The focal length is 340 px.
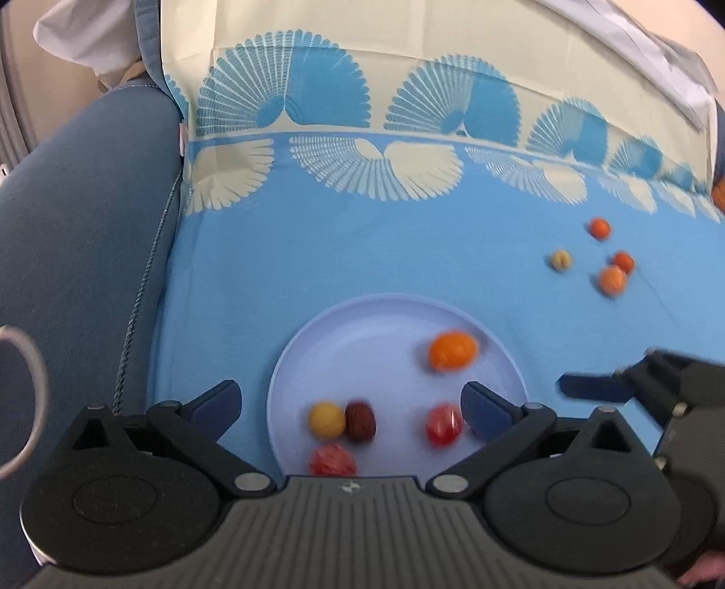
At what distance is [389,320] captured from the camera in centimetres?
28.9

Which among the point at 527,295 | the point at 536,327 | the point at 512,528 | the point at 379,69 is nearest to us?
the point at 512,528

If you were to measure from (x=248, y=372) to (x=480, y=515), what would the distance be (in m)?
0.23

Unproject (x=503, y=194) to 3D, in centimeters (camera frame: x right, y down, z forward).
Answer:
(23.0, -16.7, 46.7)

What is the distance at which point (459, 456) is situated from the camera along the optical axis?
22.3cm

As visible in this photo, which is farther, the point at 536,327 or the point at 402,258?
the point at 402,258

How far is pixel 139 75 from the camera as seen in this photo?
1.214 feet

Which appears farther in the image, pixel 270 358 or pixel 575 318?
pixel 575 318

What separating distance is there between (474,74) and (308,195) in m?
0.36

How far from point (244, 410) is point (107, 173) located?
9.57 inches

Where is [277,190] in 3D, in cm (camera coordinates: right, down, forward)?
(-10.2, -15.0, 42.6)

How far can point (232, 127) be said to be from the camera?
1.379 feet

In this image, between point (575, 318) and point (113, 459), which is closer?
point (113, 459)

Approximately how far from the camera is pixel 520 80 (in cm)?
46.4

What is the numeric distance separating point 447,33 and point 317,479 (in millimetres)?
597

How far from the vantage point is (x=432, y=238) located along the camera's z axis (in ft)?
1.27

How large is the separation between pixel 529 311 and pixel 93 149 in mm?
478

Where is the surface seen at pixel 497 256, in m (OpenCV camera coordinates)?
(0.172, -0.055, 0.376)

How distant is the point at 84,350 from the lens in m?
0.16

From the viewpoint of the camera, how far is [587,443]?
0.07 meters

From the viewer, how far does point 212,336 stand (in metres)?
0.27

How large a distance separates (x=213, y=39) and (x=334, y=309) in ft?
1.37

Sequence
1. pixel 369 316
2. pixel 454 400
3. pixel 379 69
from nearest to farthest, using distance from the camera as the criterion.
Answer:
pixel 454 400 → pixel 369 316 → pixel 379 69
